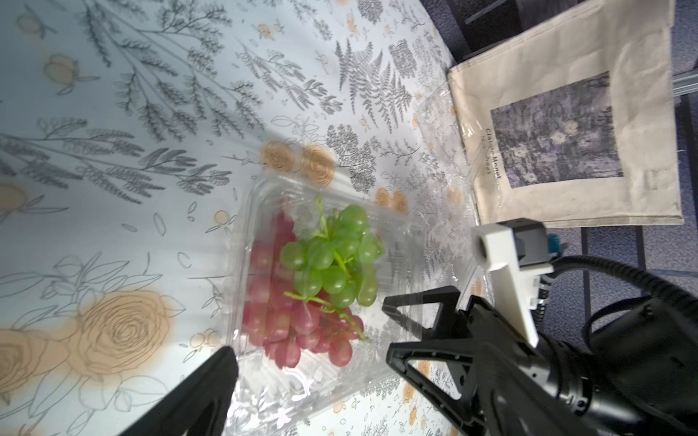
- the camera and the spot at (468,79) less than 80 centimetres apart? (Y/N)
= Y.
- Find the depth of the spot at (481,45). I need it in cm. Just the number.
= 52.6
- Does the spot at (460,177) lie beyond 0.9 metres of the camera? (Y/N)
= N.
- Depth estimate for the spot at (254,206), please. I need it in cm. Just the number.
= 19.1
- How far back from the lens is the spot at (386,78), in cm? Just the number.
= 32.6
